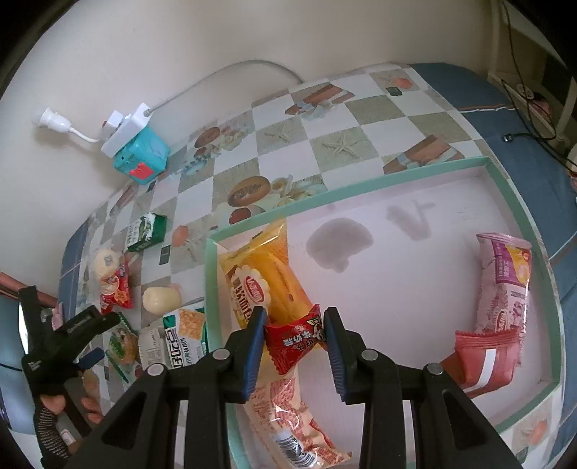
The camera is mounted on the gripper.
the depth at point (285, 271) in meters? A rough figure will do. 0.15
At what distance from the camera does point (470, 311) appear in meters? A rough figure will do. 0.13
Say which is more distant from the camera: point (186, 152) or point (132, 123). point (186, 152)
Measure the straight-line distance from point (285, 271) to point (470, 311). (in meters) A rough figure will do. 0.15
